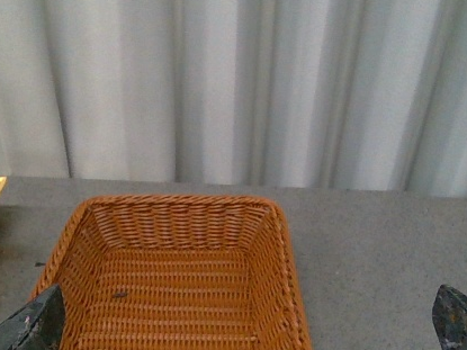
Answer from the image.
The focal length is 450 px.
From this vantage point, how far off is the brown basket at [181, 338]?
around 16.8 in
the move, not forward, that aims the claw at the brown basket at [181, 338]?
left by 1.2 in, then down by 10.3 in
